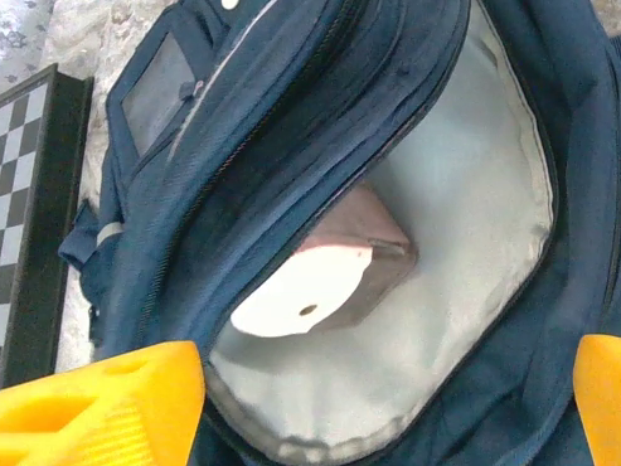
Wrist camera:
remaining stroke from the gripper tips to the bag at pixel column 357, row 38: 7.3cm
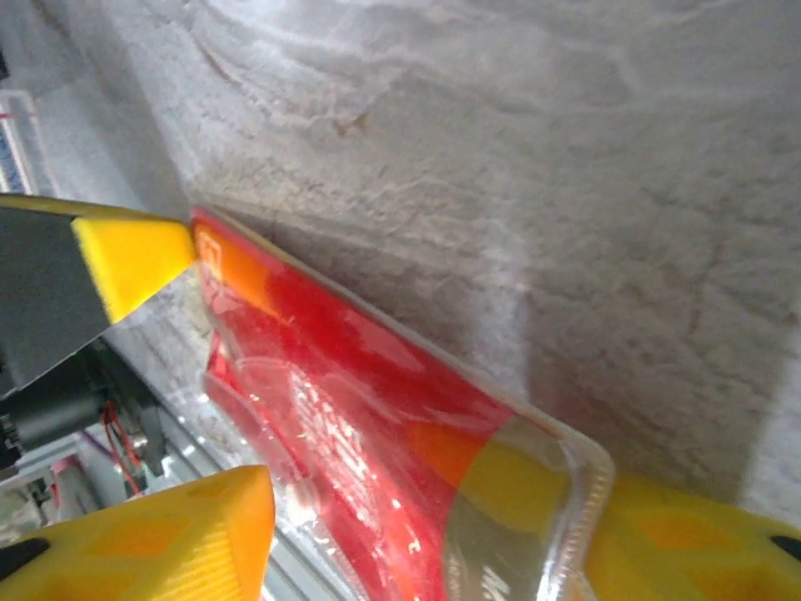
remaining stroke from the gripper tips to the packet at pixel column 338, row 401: 2.0cm
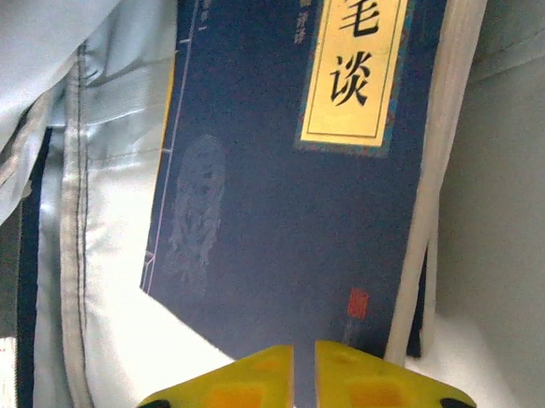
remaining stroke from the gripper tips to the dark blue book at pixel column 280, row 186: 3.0cm
